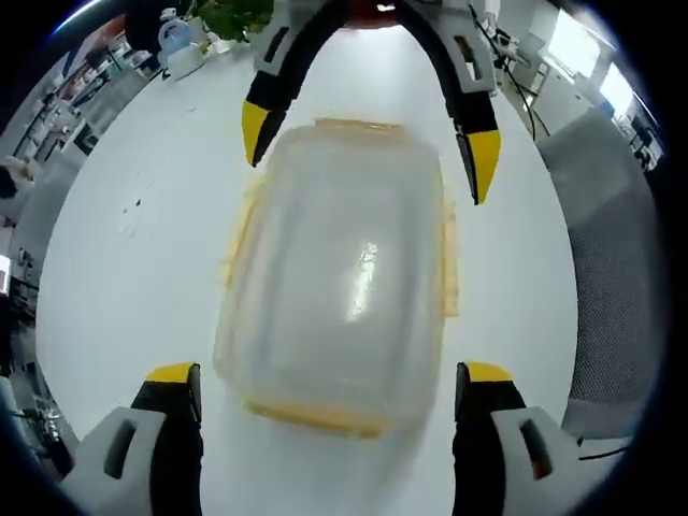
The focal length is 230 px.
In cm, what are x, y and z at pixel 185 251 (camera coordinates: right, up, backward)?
(-15.5, 0.9, -19.3)

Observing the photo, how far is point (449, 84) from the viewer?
82mm

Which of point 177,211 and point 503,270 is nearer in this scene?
point 503,270

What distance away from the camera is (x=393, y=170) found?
0.684 ft

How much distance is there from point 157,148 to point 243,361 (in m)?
0.372

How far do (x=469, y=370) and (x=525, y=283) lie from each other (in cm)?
14.7

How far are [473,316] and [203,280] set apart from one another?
0.237 m

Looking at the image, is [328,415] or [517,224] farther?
[517,224]

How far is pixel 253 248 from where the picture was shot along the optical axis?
18.9 cm

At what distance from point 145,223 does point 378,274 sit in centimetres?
28.6

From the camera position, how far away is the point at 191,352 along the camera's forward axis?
0.161 meters

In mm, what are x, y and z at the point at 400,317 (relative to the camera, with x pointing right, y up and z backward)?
(47, -44, -165)

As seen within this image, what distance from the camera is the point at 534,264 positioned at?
0.170m

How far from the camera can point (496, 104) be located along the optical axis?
0.855 feet

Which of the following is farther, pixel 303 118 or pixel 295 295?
pixel 303 118

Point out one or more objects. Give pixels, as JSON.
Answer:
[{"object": "clear rectangular plastic food container", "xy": [342, 269]}, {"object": "round white table", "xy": [129, 290]}]

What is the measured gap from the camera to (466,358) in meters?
0.150

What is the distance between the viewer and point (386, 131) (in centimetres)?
22.8
